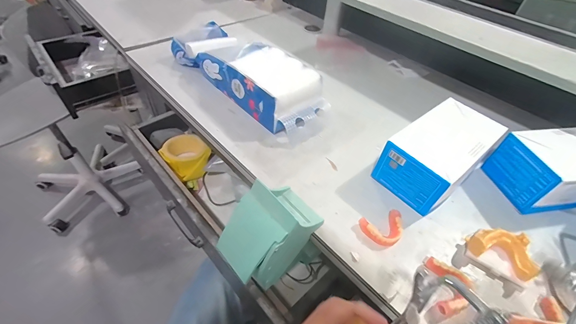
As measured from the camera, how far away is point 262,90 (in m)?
0.477

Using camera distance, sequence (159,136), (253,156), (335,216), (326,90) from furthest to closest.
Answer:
(159,136) → (326,90) → (253,156) → (335,216)

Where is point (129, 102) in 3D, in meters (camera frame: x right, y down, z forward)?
(-0.831, -0.311, 1.457)

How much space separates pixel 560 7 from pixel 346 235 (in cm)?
184.5

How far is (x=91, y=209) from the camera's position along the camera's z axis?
53.00 inches

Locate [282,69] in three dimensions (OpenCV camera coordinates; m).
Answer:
(-0.009, -0.170, 0.514)

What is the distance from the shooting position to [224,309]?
553 mm

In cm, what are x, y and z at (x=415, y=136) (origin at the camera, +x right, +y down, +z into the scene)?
(18.6, -3.8, 40.7)

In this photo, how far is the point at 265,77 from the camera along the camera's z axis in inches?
19.39

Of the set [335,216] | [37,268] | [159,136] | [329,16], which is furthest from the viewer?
[37,268]

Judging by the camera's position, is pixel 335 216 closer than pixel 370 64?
Yes

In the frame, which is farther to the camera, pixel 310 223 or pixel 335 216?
pixel 335 216

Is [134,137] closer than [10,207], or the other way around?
[134,137]

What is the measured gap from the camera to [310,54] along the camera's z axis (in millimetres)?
736

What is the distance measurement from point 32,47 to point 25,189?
778mm

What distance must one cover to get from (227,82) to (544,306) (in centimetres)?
57.4

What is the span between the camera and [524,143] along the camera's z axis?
416 millimetres

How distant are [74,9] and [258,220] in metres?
1.337

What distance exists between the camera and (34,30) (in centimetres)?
102.3

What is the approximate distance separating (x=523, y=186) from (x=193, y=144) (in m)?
0.638

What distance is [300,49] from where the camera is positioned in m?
0.743

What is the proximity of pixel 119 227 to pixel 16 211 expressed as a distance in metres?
0.449

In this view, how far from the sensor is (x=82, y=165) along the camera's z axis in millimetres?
1343
